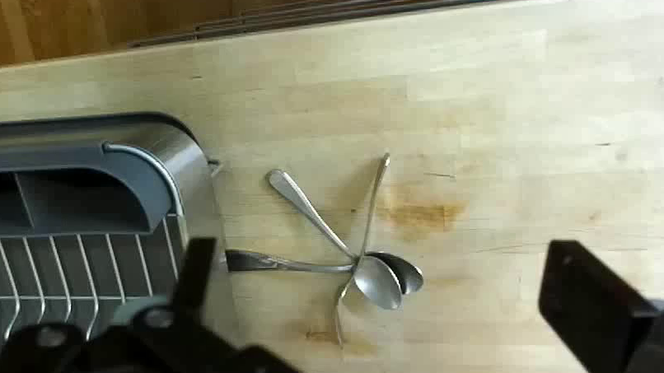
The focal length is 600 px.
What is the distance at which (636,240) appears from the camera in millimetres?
517

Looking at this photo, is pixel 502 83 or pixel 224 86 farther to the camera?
pixel 224 86

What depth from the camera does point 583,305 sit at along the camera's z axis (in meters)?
0.146

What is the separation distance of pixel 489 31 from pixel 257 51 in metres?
0.183

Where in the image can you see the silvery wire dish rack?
(197, 165)

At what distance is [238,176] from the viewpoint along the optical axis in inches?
21.69

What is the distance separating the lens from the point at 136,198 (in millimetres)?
441

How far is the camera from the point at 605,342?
13.8 centimetres

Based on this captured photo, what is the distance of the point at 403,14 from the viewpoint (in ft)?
1.578

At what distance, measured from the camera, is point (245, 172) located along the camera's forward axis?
0.548 m

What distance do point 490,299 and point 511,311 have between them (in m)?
0.021

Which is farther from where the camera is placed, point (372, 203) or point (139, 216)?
point (372, 203)

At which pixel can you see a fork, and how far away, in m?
(341, 310), 0.584 m

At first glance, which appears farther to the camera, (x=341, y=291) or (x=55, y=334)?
(x=341, y=291)

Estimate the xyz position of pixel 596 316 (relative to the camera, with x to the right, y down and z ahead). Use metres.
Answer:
(0.058, 0.029, 0.141)

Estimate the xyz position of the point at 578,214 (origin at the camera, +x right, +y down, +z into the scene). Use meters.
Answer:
(0.198, 0.023, 0.516)

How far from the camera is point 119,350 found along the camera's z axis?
0.357 ft

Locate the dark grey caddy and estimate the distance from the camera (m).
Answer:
[7,160], 0.417 m

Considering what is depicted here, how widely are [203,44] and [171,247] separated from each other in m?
0.181

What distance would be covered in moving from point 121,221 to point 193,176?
7.0 cm
